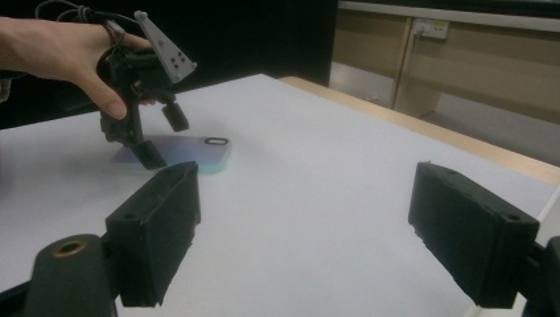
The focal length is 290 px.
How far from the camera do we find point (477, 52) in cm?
137.5

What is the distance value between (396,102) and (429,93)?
37.2 centimetres

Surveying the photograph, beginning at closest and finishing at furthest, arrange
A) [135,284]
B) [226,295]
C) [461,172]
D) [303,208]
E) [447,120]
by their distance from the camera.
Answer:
[135,284] → [226,295] → [303,208] → [461,172] → [447,120]

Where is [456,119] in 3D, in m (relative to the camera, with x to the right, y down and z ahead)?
(1.263, -0.281, 2.047)

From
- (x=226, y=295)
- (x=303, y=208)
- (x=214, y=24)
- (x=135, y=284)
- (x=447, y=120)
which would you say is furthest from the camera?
(x=447, y=120)

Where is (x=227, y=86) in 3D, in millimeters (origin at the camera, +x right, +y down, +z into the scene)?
(-112, -155, 616)

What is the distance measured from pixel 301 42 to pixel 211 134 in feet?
4.17

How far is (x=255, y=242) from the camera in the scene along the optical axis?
258 millimetres

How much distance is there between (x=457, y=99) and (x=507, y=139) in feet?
1.76

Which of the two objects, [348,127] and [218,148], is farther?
[348,127]

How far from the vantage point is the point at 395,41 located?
1.64 metres

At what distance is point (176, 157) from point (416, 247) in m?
0.30

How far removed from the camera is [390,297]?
0.21m

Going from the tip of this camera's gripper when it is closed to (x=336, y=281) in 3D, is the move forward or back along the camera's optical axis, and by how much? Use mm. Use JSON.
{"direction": "forward", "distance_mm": 111}

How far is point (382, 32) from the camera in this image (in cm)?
167.2

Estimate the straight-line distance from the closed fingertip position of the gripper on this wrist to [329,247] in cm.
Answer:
16.1

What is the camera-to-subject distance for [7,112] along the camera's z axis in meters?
0.65

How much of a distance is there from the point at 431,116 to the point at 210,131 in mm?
2041

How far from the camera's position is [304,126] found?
46.1 centimetres

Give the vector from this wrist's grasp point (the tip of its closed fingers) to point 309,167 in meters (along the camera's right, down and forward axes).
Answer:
(0.028, 0.004, 0.249)

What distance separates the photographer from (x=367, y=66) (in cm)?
184.0

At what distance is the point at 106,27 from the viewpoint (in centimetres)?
30.6

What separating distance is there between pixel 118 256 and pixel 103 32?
1.063 ft

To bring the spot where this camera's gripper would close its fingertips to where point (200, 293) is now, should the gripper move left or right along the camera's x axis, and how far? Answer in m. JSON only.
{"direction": "left", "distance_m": 0.069}

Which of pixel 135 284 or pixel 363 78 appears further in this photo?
pixel 363 78

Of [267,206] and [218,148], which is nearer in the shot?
[267,206]

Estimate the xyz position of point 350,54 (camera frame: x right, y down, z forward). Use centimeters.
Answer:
(46.6, -68.8, 189.7)
